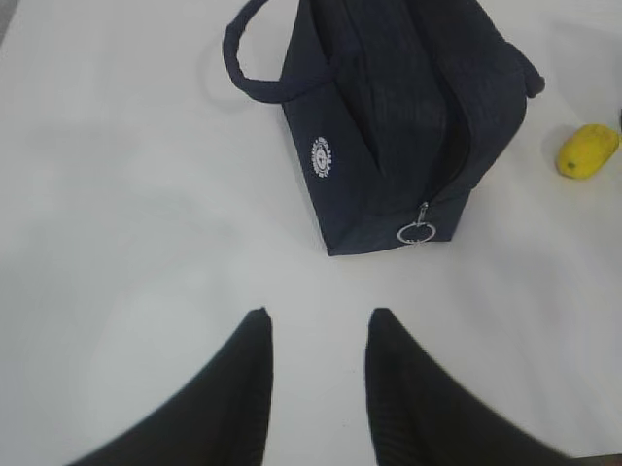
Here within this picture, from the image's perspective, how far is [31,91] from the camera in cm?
49.4

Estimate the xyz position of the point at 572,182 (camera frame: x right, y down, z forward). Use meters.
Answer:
(0.268, -0.036, 0.494)

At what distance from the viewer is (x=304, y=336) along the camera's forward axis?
38.7 centimetres

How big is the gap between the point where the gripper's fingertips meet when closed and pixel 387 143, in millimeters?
206

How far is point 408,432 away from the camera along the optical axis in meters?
0.077

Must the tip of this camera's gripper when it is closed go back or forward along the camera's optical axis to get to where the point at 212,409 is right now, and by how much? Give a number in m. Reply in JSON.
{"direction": "back", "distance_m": 0.045}

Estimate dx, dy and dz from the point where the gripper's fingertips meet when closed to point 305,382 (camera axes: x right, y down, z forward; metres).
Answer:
(-0.007, 0.092, 0.249)

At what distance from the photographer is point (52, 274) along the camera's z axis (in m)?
0.396

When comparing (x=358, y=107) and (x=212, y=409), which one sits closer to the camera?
(x=212, y=409)

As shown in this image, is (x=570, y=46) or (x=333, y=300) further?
(x=570, y=46)

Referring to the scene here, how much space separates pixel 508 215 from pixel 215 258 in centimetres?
28.2

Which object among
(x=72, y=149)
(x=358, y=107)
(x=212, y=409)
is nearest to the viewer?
(x=212, y=409)

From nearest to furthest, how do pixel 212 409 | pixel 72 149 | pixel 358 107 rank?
pixel 212 409, pixel 358 107, pixel 72 149

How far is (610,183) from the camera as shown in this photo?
1.630 feet

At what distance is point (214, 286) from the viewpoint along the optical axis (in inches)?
15.81

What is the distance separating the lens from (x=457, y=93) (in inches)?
11.81

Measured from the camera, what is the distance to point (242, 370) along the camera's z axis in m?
0.087

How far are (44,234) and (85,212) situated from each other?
0.037 metres

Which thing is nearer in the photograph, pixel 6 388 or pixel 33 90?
pixel 6 388

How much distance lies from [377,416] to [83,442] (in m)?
0.310

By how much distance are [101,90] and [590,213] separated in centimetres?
51.0

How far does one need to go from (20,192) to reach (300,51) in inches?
10.99

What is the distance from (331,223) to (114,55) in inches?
12.73

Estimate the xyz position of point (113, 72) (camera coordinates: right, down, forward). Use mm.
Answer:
(-212, -155, 517)

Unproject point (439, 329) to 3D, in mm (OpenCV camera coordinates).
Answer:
(107, 94, 399)

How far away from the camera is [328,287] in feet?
1.345

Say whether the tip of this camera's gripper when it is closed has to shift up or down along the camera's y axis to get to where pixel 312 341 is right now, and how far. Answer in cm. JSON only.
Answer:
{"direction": "down", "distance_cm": 6.5}
